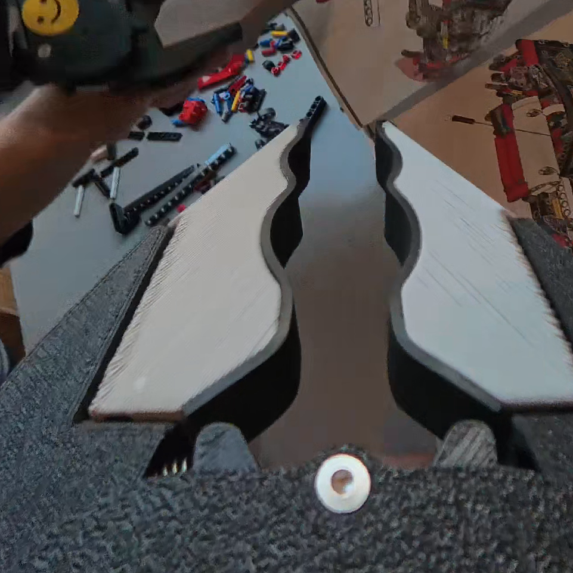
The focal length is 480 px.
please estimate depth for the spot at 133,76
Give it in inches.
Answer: About 9.0 inches.
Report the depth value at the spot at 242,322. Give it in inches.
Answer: About 3.1 inches.
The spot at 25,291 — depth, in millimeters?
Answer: It's about 511 millimeters away.
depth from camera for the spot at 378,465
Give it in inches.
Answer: Its depth is about 2.3 inches.
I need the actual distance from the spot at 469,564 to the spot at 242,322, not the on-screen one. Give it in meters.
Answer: Looks like 0.042 meters.
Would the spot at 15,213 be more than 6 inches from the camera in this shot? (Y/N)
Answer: Y.
